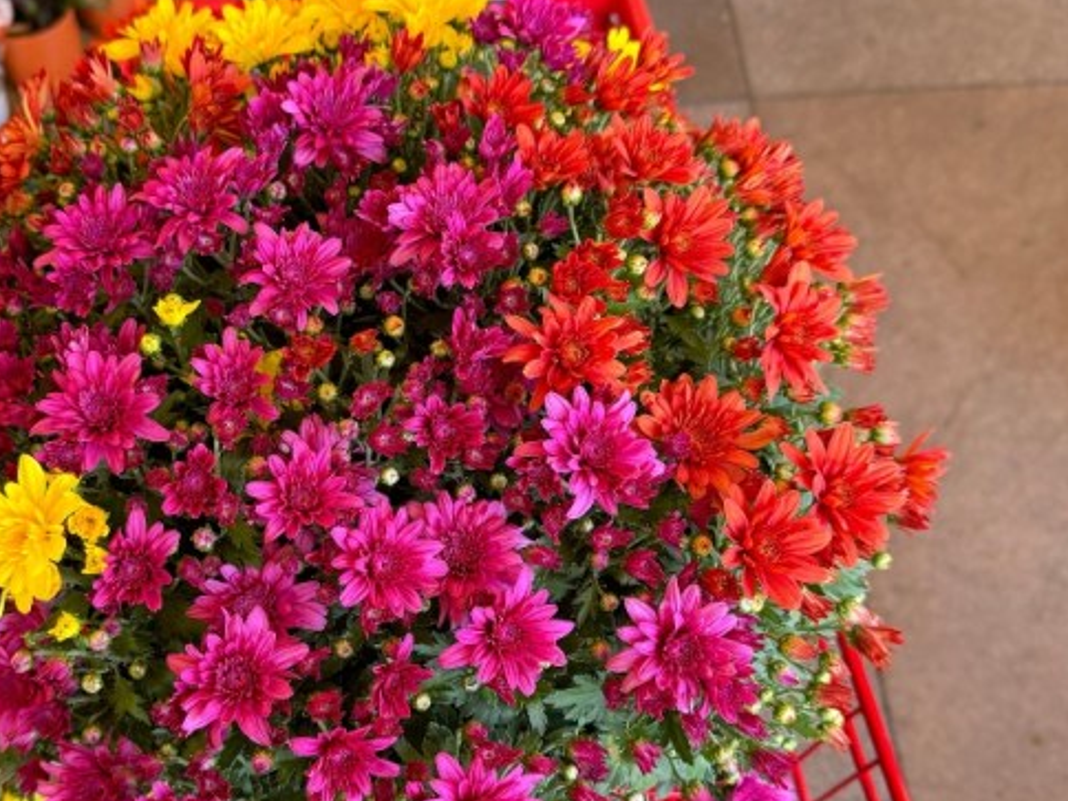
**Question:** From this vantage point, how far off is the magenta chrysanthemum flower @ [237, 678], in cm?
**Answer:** 60.0 centimetres.

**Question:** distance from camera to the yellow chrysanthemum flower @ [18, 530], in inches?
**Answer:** 24.2 inches.

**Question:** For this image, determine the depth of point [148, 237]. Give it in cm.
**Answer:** 65.7 centimetres.

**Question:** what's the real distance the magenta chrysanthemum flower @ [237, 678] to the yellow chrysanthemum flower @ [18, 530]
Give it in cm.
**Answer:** 10.2 centimetres.

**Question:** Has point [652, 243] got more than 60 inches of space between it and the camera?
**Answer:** No.

